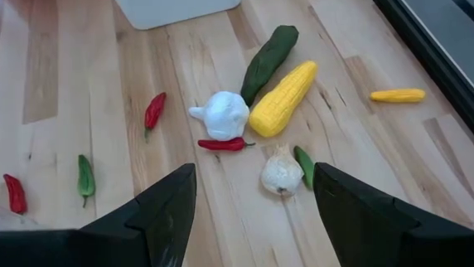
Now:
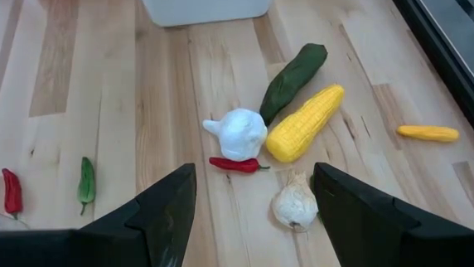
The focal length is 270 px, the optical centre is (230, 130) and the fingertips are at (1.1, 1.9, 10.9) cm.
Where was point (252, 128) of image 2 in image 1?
[233, 108]
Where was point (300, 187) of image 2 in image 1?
[284, 156]
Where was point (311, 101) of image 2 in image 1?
[287, 78]
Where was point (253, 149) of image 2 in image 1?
[238, 128]
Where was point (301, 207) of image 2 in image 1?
[286, 173]
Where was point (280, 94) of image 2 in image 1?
[258, 75]
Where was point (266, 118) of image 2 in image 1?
[247, 98]
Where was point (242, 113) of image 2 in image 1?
[223, 95]
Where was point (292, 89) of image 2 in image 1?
[268, 69]
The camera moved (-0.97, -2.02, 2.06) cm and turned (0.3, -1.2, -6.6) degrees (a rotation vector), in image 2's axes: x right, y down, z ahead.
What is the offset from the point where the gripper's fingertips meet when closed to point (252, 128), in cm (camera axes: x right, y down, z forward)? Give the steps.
In image 1: (233, 108)
Lens distortion: small
Without the rotation = (233, 108) rotated by (-0.3, 1.2, 6.6) degrees = (241, 110)
Parallax in y = 110 - 128 = -18 px
Pixels from centre = 110 - 130 = -20 px
Depth = (focal length * move down - pixels from centre * move ahead) / parallax = (270 * (-2.02) - (-20) * 2.06) / (-18) = (-545.4 - (-41.2)) / (-18) = -504.2 / (-18) = 28.0 cm
Right of the camera = (x - centre x) * depth / focal length = (252 - 230) * 28.0 / 270 = 2.3 cm
Down from the camera = (y - centre y) * depth / focal length = (128 - 130) * 28.0 / 270 = -0.2 cm
From the fingertips = (right, down, depth) - fingertips = (2.3, -0.2, 28.0) - (1.1, 1.9, 10.9) = (1.2, -2.1, 17.1) cm
Would closing now pinch that exact spot? no
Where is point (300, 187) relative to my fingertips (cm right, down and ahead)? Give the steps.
In image 1: (284, 156)
Lens distortion: small
Without the rotation = (284, 156) rotated by (-0.3, 1.2, 6.6) degrees = (286, 164)
Parallax in y = 164 - 187 = -23 px
Pixels from centre = 164 - 130 = 34 px
Depth = (focal length * move down - pixels from centre * move ahead) / parallax = (270 * (-2.02) - 34 * 2.06) / (-23) = (-545.4 - 70.04) / (-23) = -615.44 / (-23) = 26.8 cm
Right of the camera = (x - centre x) * depth / focal length = (300 - 230) * 26.8 / 270 = 6.9 cm
Down from the camera = (y - centre y) * depth / focal length = (187 - 130) * 26.8 / 270 = 5.7 cm
From the fingertips = (right, down, depth) - fingertips = (6.9, 5.7, 26.8) - (1.1, 1.9, 10.9) = (5.8, 3.8, 15.9) cm
Would closing now pinch that exact spot? no
